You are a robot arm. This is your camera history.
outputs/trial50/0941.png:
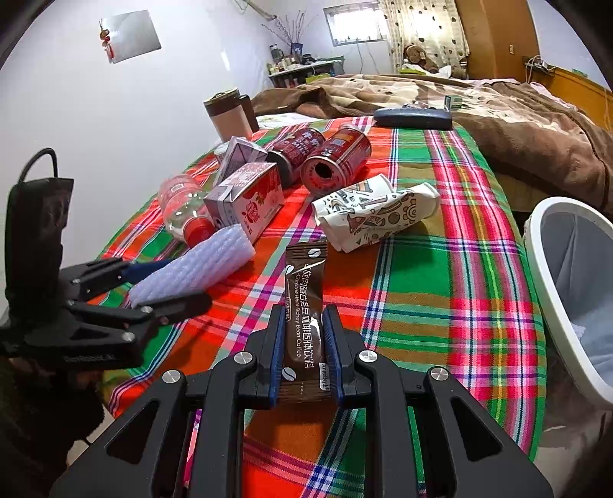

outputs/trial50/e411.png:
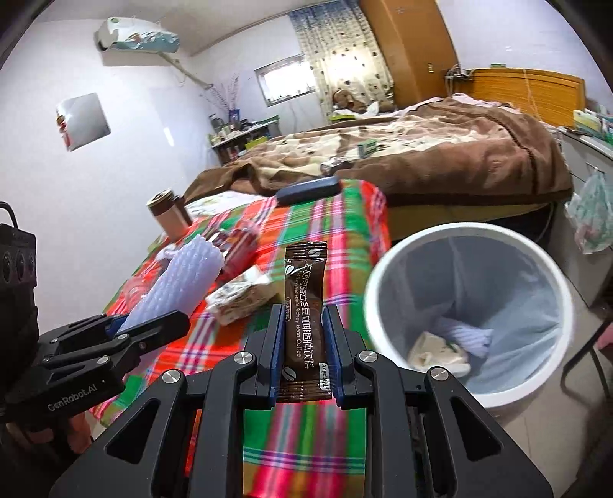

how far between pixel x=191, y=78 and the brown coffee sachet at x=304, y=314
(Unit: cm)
Approx. 306.5 cm.
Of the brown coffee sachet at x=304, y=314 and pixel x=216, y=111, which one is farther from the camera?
Pixel x=216, y=111.
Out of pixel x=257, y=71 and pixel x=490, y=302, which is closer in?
Pixel x=490, y=302.
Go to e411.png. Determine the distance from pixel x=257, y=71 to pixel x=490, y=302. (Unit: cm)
Approx. 303.7 cm.
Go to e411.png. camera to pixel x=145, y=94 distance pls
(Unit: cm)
Approx. 135.0 cm.
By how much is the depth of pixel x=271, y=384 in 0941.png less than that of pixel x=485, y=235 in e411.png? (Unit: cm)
17.1 cm.
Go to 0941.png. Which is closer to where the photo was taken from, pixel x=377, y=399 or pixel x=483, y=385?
Pixel x=377, y=399.
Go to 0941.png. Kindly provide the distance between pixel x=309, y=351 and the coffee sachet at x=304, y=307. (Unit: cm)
Approx. 2.5 cm.
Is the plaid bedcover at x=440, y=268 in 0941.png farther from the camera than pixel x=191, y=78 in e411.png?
No.
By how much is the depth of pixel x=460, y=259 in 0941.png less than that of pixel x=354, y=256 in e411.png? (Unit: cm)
15.5 cm.
